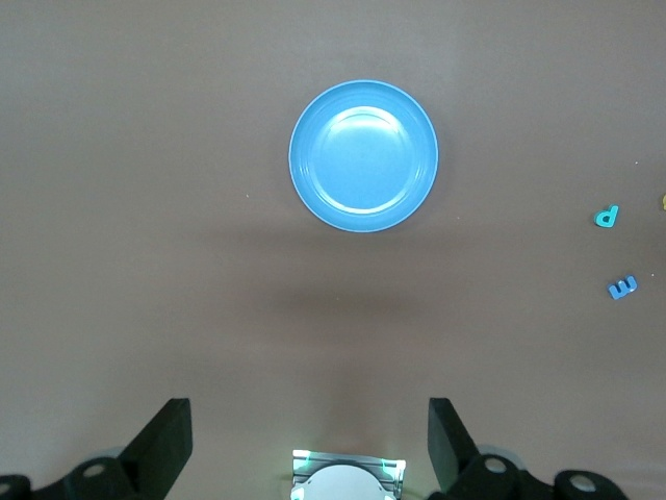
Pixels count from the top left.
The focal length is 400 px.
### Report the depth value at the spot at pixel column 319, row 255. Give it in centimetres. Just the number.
59.5

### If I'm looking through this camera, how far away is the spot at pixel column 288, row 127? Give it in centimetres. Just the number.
54.9

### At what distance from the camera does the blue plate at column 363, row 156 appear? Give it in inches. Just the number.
21.7

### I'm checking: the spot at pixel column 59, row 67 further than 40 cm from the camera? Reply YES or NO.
YES

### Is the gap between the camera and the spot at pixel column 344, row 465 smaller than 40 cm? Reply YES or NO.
NO

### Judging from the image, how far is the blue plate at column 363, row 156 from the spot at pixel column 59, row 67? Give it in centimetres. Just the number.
42.7

